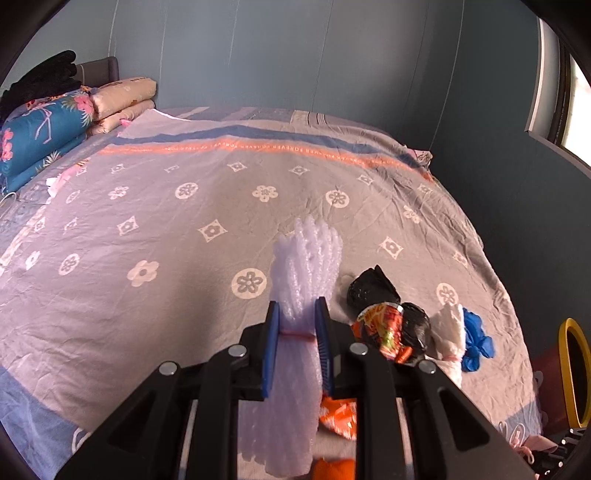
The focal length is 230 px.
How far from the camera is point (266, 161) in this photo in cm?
49.1

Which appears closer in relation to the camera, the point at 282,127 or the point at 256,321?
the point at 256,321

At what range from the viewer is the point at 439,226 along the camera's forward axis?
0.41 metres

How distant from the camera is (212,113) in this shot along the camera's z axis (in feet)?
3.56

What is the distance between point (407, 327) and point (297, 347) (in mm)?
164

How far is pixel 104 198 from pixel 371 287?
0.52m

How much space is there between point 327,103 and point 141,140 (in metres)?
1.17

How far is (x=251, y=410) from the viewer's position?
0.08 meters

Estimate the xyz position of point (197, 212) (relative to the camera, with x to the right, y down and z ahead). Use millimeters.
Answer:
(-164, -65, 351)

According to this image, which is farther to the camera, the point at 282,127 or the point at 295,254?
the point at 282,127

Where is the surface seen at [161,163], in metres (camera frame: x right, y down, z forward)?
(-0.326, -0.214, 0.453)

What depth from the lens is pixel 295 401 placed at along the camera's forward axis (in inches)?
3.37

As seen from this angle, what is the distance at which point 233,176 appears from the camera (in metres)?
0.43

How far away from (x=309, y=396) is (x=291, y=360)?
0.065 feet

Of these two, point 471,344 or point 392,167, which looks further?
point 392,167

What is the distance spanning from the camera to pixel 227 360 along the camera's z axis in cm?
6.8

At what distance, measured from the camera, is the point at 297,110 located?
129.6 centimetres

